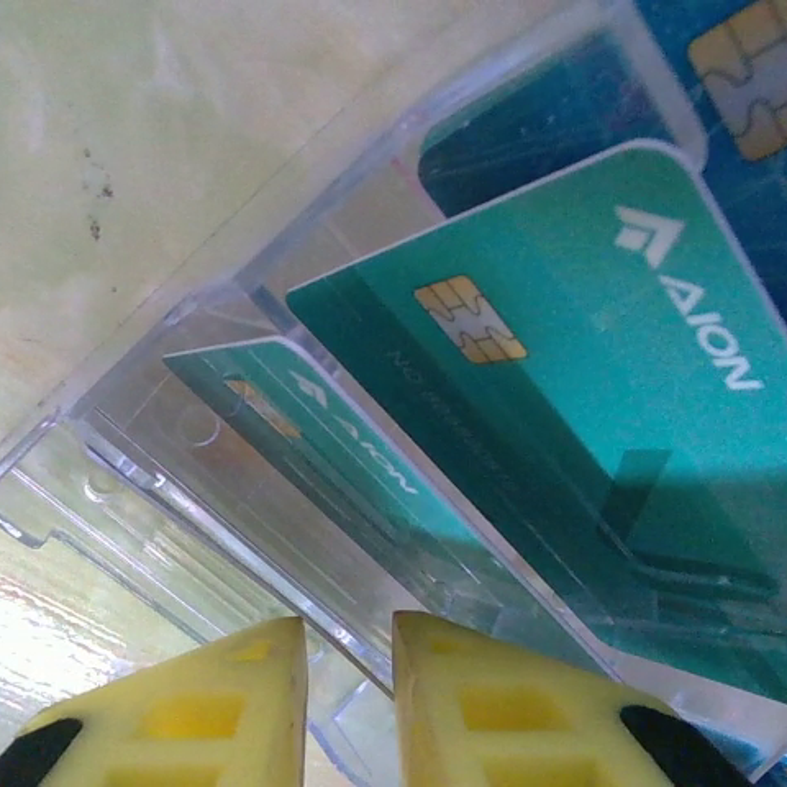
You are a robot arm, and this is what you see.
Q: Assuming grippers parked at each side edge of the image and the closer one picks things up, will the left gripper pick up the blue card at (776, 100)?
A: no
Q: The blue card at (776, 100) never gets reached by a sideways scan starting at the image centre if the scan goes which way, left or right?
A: left
